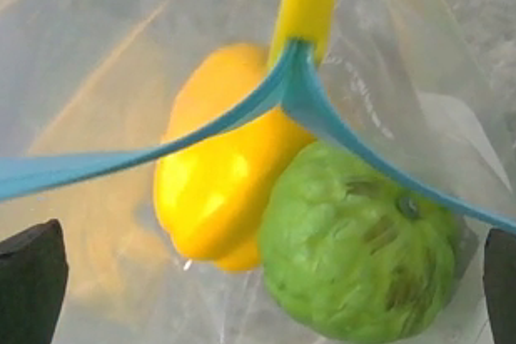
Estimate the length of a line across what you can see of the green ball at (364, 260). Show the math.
Physical size ≈ 7.2 cm
Edge pixels: (267, 204), (443, 306)
Apparent size = sqrt((443 - 267)^2 + (306 - 204)^2) = 203 px
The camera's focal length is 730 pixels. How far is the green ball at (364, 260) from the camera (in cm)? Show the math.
Distance from the camera = focal length * physical size / apparent size = 730 * 7.2 / 203 = 25.9 cm
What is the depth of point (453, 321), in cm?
28.7
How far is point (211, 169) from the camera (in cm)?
27.8
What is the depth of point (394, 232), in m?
0.241
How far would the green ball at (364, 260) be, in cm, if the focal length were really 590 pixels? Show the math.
Distance from the camera = focal length * physical size / apparent size = 590 * 7.2 / 203 = 20.9 cm
